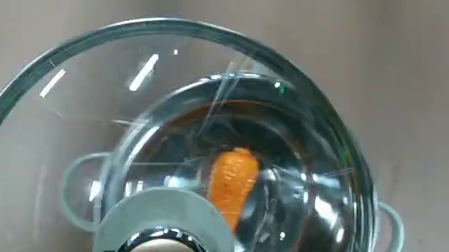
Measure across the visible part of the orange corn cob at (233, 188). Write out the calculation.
True span ≈ 3.8 cm
Endpoints: (210, 178), (248, 194)
Apparent span = √((248 − 210)² + (194 − 178)²) = 41 px
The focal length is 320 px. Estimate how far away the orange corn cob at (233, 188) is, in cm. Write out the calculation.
Distance = focal length × true span ÷ apparent span = 320 × 3.8 ÷ 41 = 29.7 cm
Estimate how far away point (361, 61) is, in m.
0.403
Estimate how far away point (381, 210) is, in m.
0.409
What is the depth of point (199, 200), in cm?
16.1
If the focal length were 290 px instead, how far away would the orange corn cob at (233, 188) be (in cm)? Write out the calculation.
Distance = focal length × true span ÷ apparent span = 290 × 3.8 ÷ 41 = 26.9 cm
